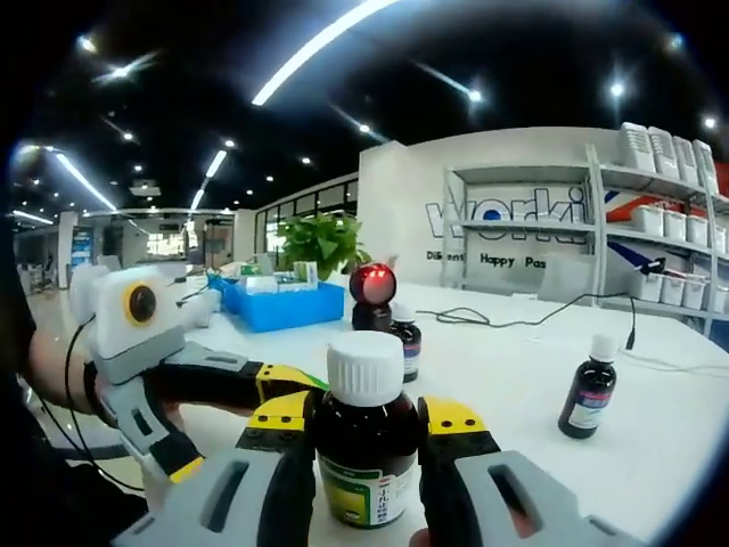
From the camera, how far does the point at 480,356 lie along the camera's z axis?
13.83 inches

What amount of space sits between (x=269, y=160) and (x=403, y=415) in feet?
16.473

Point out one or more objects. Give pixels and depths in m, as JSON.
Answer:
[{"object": "white table", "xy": [501, 354], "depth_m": 0.351}, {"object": "medicine bottle", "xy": [366, 445], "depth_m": 0.077}]

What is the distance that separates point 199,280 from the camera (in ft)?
3.306

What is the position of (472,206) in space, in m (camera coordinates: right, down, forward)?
(1.123, -0.843, 2.532)

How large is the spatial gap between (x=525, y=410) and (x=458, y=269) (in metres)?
2.553

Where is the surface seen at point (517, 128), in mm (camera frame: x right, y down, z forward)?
(1678, -1781, 2043)

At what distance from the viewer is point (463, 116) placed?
2.438 m

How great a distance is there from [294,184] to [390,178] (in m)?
3.037

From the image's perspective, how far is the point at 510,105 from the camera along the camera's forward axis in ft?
6.270

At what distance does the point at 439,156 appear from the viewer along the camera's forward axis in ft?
9.011

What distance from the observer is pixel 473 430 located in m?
0.068

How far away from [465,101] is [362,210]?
2.055m

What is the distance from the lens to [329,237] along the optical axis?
0.796 meters

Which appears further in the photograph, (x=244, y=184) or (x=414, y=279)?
(x=244, y=184)

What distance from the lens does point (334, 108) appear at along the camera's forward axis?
8.530 feet

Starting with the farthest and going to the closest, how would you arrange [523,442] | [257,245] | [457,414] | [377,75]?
[257,245] > [377,75] > [523,442] > [457,414]

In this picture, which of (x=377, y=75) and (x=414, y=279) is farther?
(x=414, y=279)
